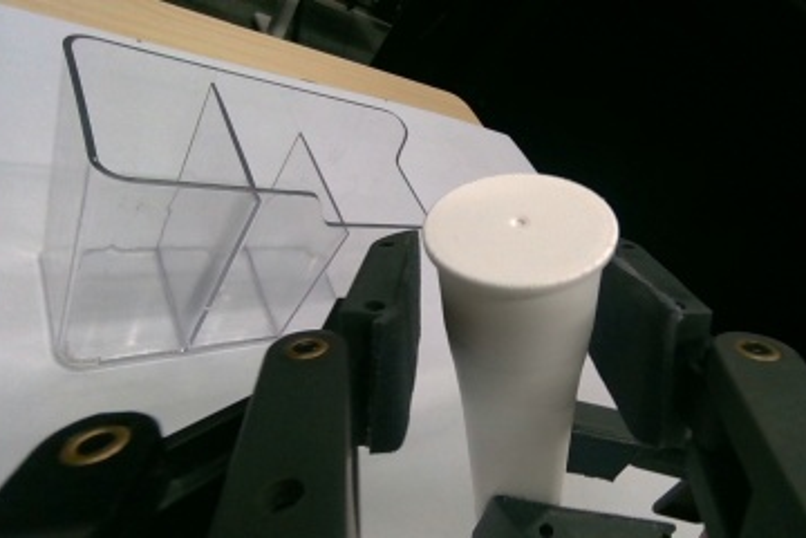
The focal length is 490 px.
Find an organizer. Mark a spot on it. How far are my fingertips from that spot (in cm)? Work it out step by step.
Where the fingertips would meet: at (509, 301), depth ≈ 11.4 cm
Organizer: at (225, 171), depth ≈ 17.7 cm
Ahead = object depth - fingertip depth = 17.7 - 11.4 = 6.3 cm
Right of the fingertips ≈ -9.8 cm
Down from the fingertips ≈ -4.3 cm
Distance = √(ahead² + right² + down²) = √(6.3² + (-9.8)² + (-4.3)²) = 12.4 cm
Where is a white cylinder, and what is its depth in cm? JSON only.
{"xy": [522, 229], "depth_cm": 7.5}
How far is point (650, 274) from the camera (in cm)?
8.3
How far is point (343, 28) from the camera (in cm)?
207.8
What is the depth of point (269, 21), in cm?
164.7
